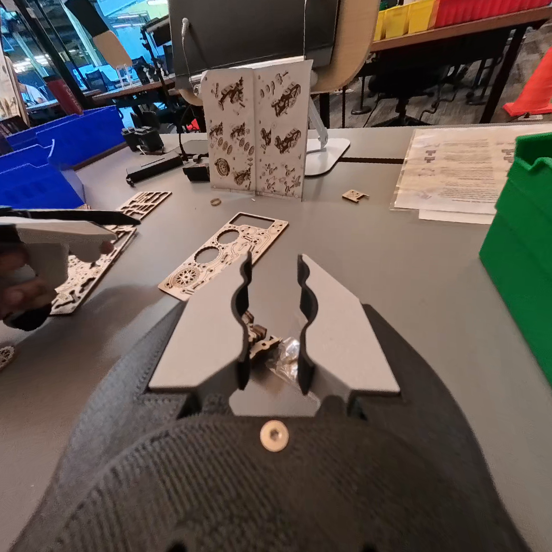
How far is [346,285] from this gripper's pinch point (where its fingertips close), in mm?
108

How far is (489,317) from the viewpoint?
0.18m

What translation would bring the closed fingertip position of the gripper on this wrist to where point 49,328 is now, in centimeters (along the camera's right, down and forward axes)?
(-26.0, 7.5, 11.3)

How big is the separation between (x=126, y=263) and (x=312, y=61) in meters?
0.35

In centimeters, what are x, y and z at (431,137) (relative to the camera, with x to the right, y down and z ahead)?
(28.2, -25.2, 42.0)

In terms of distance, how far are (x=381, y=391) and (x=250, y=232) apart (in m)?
0.28

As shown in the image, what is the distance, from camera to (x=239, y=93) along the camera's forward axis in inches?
12.82

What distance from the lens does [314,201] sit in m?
0.35

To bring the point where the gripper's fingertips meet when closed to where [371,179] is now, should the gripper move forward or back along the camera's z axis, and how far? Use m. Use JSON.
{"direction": "forward", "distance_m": 0.209}

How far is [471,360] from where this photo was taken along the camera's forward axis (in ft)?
0.54

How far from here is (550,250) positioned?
13.9 cm

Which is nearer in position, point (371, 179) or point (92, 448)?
point (92, 448)

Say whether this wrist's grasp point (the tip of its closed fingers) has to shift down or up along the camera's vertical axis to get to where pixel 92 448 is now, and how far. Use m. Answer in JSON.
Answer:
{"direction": "down", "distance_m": 0.052}

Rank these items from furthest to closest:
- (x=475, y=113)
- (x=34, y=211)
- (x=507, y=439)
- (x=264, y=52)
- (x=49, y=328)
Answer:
(x=475, y=113) > (x=264, y=52) > (x=49, y=328) > (x=34, y=211) > (x=507, y=439)

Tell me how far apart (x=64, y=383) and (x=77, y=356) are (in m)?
0.03

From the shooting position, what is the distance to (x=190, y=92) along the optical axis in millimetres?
407

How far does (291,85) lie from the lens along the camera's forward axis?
296 mm

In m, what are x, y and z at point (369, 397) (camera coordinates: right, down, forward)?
(0.025, 0.032, 0.062)

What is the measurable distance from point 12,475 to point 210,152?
42.0 cm

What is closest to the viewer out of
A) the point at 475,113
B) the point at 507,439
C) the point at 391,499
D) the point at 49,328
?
the point at 391,499

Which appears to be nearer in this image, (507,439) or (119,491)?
(119,491)

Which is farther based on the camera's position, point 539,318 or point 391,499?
point 539,318

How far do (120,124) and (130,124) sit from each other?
3.15m

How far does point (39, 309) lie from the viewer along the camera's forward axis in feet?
0.80

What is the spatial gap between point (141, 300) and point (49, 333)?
10.5cm

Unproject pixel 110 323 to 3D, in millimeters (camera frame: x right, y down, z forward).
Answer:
(-181, 52, 254)

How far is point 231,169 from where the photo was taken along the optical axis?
1.262 feet
